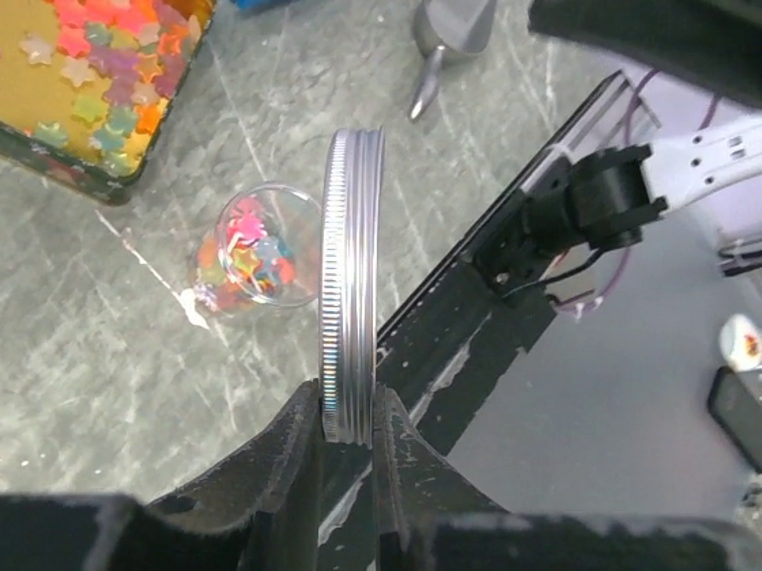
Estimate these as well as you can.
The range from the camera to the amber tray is 16.2 in.
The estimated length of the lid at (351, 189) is 2.8 in.
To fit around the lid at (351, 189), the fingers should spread 0.4 in.
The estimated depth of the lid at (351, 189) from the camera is 5.0 in.
